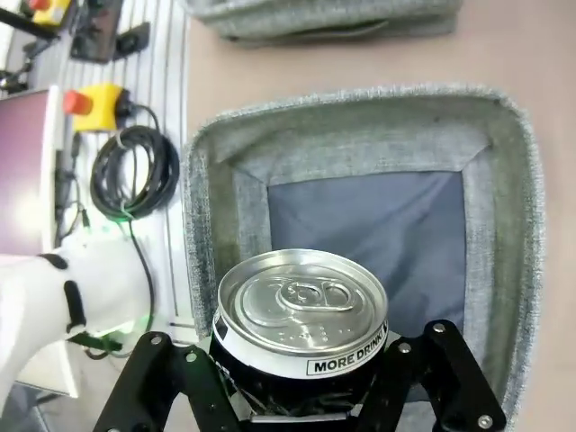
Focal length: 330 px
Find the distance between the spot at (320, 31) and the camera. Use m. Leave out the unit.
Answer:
0.229
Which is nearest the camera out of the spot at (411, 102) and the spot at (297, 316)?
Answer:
spot at (297, 316)
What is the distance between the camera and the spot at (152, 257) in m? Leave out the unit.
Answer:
0.474
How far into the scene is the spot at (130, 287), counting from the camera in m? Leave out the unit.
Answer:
0.430
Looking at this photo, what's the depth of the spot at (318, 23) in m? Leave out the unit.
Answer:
0.216
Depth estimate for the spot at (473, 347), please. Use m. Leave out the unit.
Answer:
0.233
